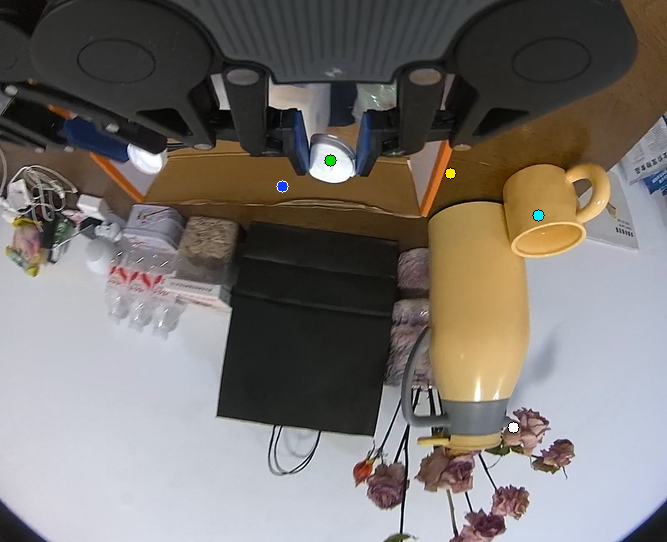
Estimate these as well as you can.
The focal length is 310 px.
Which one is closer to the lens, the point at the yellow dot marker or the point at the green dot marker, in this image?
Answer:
The point at the green dot marker
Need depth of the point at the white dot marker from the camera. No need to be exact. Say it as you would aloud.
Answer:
Thirty-three centimetres
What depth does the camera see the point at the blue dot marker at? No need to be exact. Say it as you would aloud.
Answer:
Thirty-one centimetres
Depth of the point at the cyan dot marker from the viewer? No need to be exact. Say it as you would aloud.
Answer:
Twenty-seven centimetres
